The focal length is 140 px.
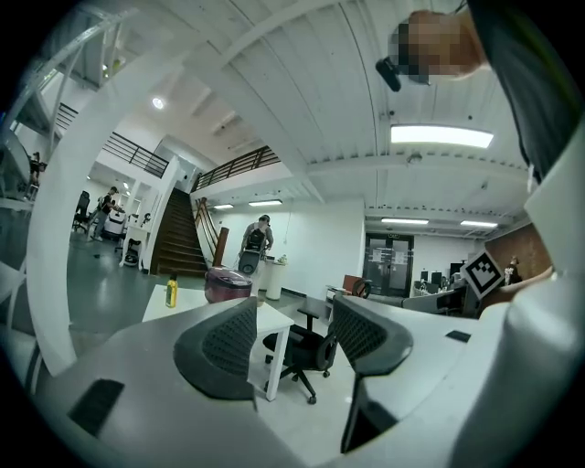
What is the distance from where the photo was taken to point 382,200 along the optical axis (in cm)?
303.5

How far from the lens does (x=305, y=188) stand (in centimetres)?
331.1

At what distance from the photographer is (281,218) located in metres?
4.012

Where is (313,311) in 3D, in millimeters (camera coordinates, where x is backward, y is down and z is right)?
(-2854, 1795, 406)

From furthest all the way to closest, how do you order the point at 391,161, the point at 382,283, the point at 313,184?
the point at 382,283 → the point at 313,184 → the point at 391,161

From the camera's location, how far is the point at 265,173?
2.879 m

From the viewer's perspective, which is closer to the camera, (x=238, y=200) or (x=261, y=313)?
(x=261, y=313)

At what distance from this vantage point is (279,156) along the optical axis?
6.624 feet

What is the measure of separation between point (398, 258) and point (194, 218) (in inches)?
295.43

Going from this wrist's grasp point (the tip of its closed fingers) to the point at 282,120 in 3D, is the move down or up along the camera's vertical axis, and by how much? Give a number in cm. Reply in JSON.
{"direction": "up", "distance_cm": 157.3}

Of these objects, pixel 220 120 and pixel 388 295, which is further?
pixel 220 120

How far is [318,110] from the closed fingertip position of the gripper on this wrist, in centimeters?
198.9

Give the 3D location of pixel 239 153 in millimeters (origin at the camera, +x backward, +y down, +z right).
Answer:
(-6596, -4301, -3046)

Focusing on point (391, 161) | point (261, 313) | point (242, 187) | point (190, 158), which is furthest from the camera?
point (190, 158)

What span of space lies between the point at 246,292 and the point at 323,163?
2313 millimetres

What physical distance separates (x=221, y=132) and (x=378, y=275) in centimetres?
973.6

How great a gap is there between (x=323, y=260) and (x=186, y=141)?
7842 mm

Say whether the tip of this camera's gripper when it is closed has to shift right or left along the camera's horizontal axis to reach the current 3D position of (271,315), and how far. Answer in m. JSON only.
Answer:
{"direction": "left", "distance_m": 0.173}

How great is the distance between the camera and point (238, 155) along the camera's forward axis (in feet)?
22.146

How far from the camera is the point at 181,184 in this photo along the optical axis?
20.046 ft

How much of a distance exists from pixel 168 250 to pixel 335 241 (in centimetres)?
385.0

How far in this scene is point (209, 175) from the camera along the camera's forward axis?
197.48 inches

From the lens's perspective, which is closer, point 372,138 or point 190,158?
point 372,138

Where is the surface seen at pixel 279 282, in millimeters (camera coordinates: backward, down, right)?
(-2622, 1009, -332)

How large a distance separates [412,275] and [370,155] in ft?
15.091

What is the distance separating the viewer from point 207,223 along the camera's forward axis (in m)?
3.756

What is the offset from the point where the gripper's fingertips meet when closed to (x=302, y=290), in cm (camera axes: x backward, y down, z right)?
(-308.3, 136.1, 13.9)
